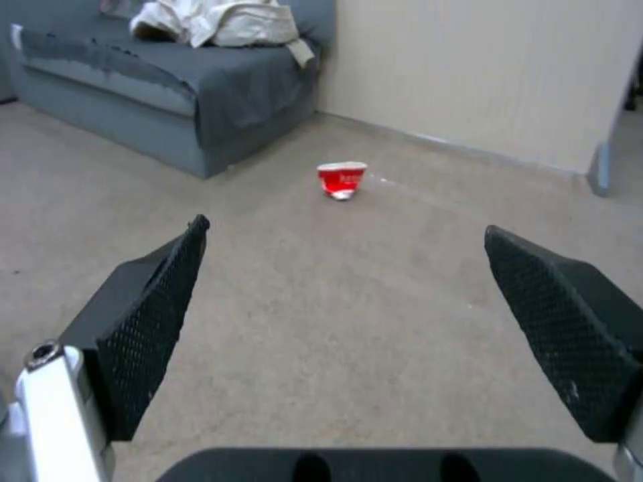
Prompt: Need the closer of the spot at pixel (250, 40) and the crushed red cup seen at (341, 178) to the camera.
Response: The nearer one is the crushed red cup seen at (341, 178).

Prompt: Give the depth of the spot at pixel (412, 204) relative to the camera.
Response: 1.058 m.

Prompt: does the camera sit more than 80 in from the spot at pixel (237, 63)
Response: Nope

